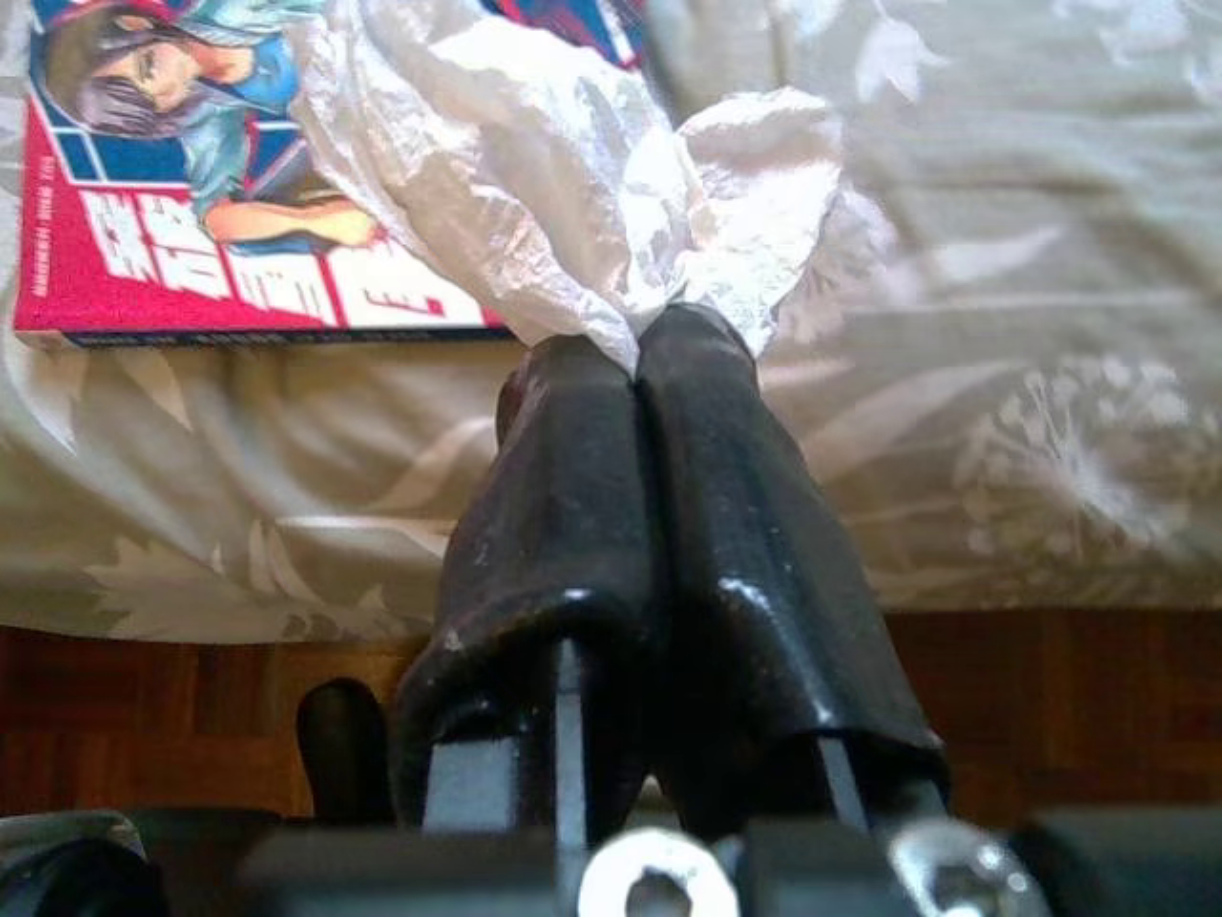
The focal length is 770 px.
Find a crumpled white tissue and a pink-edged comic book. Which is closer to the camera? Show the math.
Crumpled white tissue: pixel (556, 172), depth ≈ 9.0 cm
Pink-edged comic book: pixel (172, 247), depth ≈ 23.4 cm
Compare the depths: 9.0 < 23.4
Answer: crumpled white tissue
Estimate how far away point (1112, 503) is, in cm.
25.0
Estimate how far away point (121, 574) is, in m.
0.283
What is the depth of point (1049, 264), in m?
0.233
